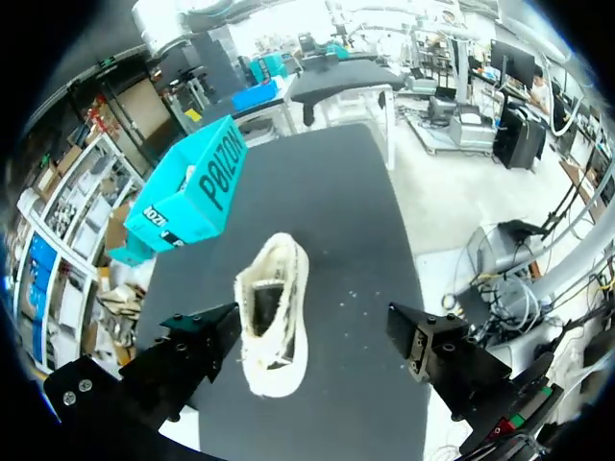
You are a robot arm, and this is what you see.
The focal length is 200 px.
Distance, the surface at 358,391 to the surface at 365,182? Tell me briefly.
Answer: 40.7 centimetres or so.
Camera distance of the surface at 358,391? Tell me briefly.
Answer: Somewhere near 22.4 centimetres.
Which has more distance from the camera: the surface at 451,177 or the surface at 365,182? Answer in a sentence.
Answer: The surface at 451,177 lies farther out.
